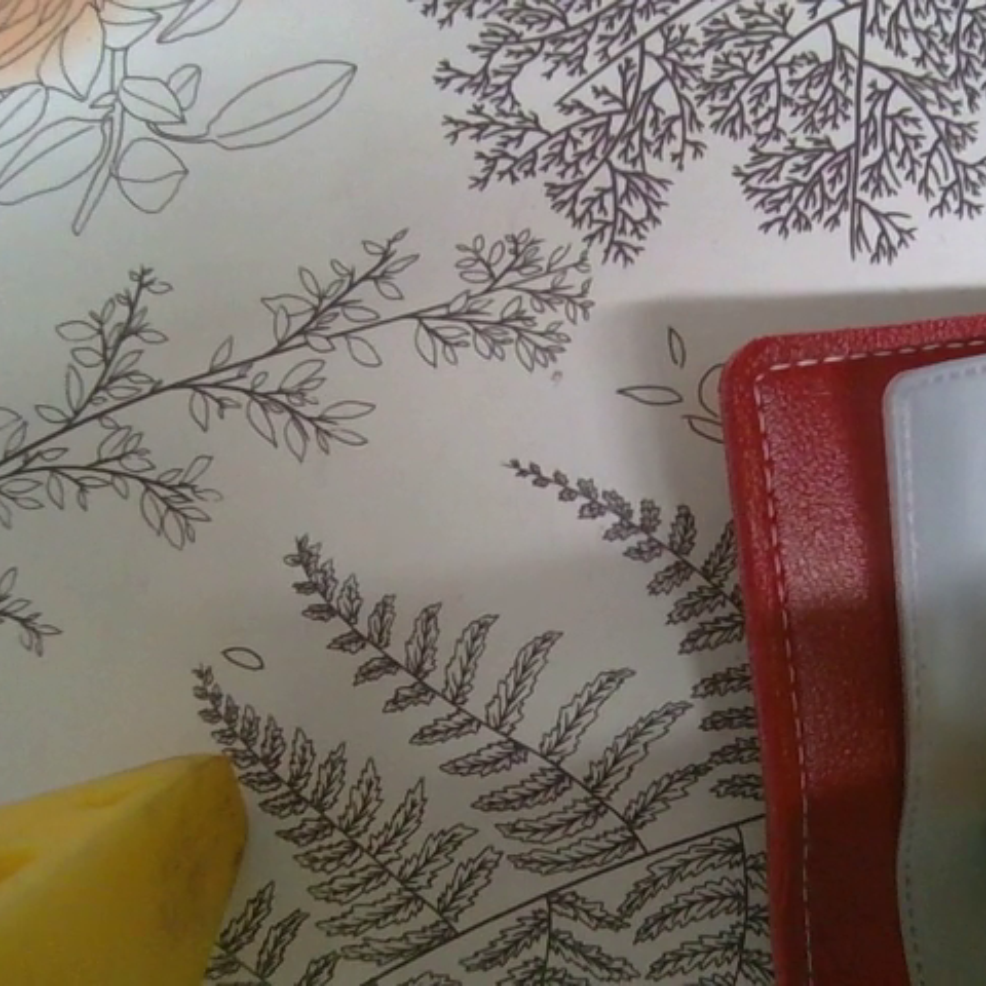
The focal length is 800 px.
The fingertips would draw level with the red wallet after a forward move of 1.5 centimeters.
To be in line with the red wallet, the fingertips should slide 1.9 centimeters to the right.
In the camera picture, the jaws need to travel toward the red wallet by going up.
